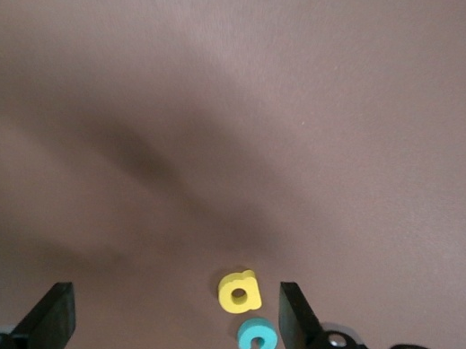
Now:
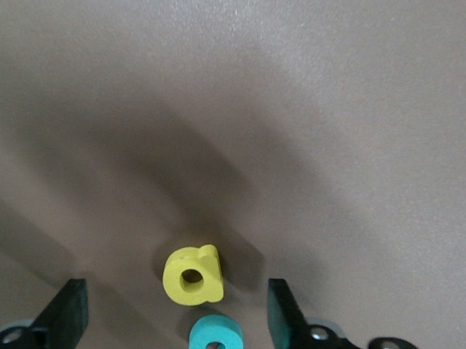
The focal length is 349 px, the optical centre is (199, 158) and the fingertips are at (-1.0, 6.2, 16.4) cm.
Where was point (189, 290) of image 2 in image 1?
[237, 302]
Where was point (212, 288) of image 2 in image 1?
[253, 300]
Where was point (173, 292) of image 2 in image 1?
[227, 305]
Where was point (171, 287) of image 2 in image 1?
[225, 302]
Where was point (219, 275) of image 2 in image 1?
[257, 290]
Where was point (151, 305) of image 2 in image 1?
[211, 315]
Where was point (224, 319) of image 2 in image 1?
[263, 320]
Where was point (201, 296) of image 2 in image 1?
[246, 306]
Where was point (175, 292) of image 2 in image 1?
[228, 305]
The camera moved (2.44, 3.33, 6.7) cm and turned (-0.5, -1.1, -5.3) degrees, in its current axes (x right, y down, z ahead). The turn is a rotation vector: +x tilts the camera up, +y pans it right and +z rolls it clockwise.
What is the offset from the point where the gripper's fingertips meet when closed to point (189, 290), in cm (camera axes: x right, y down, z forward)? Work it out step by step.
In image 1: (237, 302)
Lens distortion: small
Without the rotation = (237, 302) rotated by (0.5, 1.1, 5.3) degrees = (230, 302)
Parallax in x = 230 − 189 = 41 px
Pixels from centre = 230 − 199 = 31 px
Depth = (focal length × move right − pixels from centre × move ahead) ÷ parallax = (349 × 2.44 − 31 × 6.7) ÷ 41 = (851.56 − 207.7) ÷ 41 = 643.86 ÷ 41 = 15.7 cm
Right of the camera = (x − centre x) × depth ÷ focal length = (189 − 199) × 15.7 ÷ 349 = -0.4 cm
Down from the camera = (y − centre y) × depth ÷ focal length = (290 − 158) × 15.7 ÷ 349 = 5.9 cm
Offset = (right, down, depth) − fingertips = (-0.4, 5.9, 15.7) − (-1.0, 6.2, 16.4) = (0.6, -0.3, -0.7) cm
Between the fingers? yes
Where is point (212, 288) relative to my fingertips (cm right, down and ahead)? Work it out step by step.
In image 1: (253, 300)
Lens distortion: small
Without the rotation = (253, 300) rotated by (0.5, 1.1, 5.3) degrees = (246, 302)
Parallax in x = 246 − 212 = 34 px
Pixels from centre = 246 − 199 = 47 px
Depth = (focal length × move right − pixels from centre × move ahead) ÷ parallax = (349 × 2.44 − 47 × 6.7) ÷ 34 = (851.56 − 314.9) ÷ 34 = 536.66 ÷ 34 = 15.8 cm
Right of the camera = (x − centre x) × depth ÷ focal length = (212 − 199) × 15.8 ÷ 349 = 0.6 cm
Down from the camera = (y − centre y) × depth ÷ focal length = (288 − 158) × 15.8 ÷ 349 = 5.9 cm
Offset = (right, down, depth) − fingertips = (0.6, 5.9, 15.8) − (-1.0, 6.2, 16.4) = (1.6, -0.3, -0.6) cm
Between the fingers? yes
